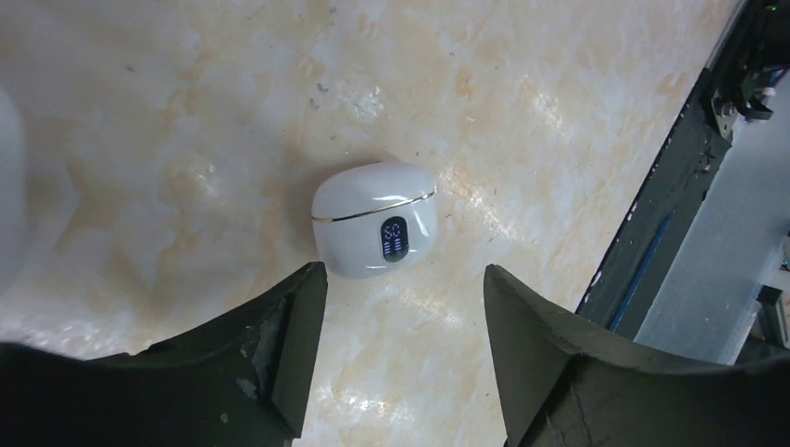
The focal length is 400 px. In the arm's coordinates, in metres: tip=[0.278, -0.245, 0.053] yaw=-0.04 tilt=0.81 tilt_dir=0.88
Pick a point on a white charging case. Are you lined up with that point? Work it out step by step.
White charging case: at (374, 202)
Going straight down, the gripper lands at: (383, 265)
Gap right in the image ≈ -0.004 m
Gap up in the image ≈ 0.026 m
Image right, in the arm's axes = (cos(yaw), sin(yaw)) = (cos(-0.04), sin(-0.04)) = (0.999, -0.040)
Image up, in the arm's axes = (-sin(yaw), cos(yaw)) = (0.040, 0.999)
Move = gap right · image right + gap up · image up = -0.004 · (0.999, -0.040) + 0.026 · (0.040, 0.999) = (-0.003, 0.026) m
New position = tip + move = (0.278, -0.245) + (-0.003, 0.026) = (0.275, -0.219) m
Distance to move = √((-0.003)² + 0.026²) = 0.026 m
Lined up (within 0.02 m)? 0.026 ≥ 0.02, so no
